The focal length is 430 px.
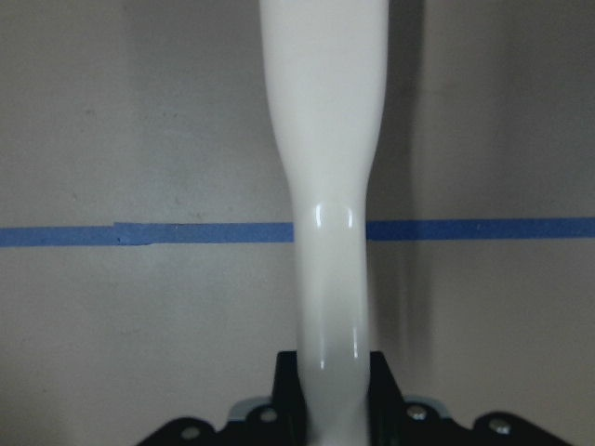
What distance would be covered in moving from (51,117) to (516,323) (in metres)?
0.24

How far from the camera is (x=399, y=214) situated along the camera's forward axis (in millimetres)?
204

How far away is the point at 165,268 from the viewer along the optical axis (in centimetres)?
21.4

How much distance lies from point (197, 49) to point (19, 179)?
106 millimetres

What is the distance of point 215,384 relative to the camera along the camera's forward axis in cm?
22.8

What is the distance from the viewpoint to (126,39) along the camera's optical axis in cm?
18.9

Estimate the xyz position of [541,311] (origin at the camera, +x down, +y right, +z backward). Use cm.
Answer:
(4.4, 12.1, -21.4)

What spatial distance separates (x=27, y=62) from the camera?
19.3 centimetres

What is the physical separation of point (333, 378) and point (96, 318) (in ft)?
0.48

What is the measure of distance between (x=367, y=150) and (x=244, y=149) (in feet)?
0.27

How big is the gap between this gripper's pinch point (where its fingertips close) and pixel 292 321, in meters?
0.06

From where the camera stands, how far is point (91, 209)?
208 mm

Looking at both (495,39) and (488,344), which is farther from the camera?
(488,344)

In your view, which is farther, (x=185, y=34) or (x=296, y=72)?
(x=185, y=34)

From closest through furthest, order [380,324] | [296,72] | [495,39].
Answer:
[296,72], [495,39], [380,324]

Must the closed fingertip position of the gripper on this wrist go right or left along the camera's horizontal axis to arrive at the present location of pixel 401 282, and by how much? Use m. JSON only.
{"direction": "right", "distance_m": 0.038}

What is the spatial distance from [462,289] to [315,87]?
0.14 m

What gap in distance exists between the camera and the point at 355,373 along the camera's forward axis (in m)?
0.13

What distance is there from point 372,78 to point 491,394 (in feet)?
0.60

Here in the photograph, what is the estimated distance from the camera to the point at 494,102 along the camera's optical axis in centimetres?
19.1

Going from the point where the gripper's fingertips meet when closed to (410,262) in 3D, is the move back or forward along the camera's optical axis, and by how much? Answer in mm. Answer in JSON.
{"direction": "forward", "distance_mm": 49}

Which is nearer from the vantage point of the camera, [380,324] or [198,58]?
[198,58]

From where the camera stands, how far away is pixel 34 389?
0.23 meters

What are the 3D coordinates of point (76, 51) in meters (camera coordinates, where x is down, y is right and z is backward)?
(-0.077, -0.099, -0.191)

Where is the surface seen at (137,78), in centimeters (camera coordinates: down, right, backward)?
(-6.5, -7.2, -19.3)

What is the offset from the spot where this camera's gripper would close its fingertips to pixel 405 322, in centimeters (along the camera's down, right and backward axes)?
(-0.8, 4.2, -5.6)

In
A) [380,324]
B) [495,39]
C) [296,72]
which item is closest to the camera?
[296,72]
